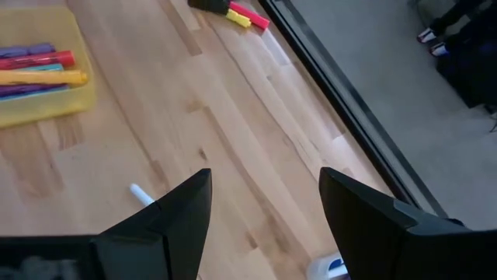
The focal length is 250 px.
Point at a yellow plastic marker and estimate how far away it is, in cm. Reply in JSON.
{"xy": [234, 15], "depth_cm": 49.1}
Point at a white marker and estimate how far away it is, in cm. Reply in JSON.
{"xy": [144, 197], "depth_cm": 32.2}
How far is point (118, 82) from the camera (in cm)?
37.9
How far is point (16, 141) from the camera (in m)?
0.31
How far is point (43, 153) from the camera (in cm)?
31.3
